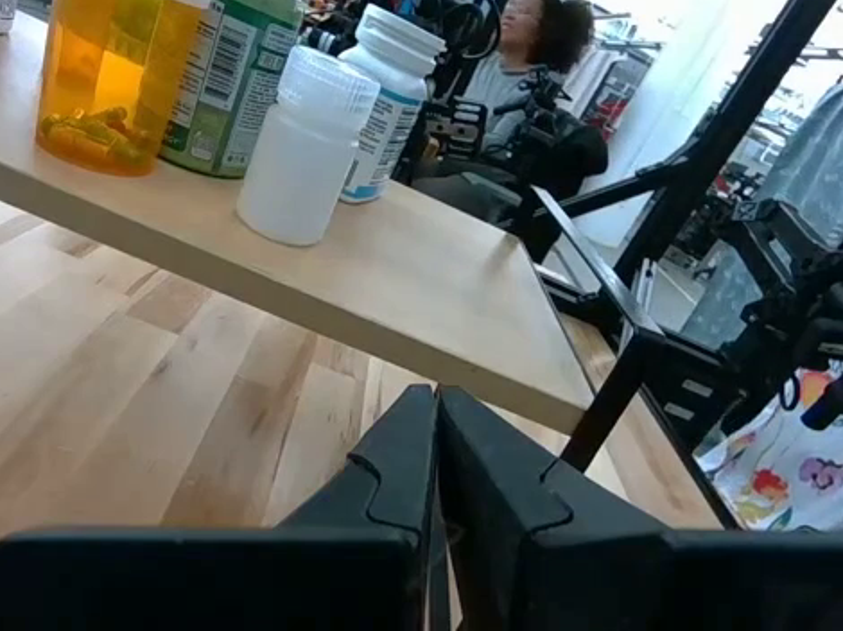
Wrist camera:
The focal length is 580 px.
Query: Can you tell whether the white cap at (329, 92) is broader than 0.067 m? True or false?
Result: False
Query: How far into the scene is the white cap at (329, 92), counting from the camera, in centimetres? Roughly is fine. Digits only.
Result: 19
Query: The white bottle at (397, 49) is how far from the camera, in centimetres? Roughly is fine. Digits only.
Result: 25
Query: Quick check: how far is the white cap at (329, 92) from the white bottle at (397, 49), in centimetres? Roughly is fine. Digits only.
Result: 8
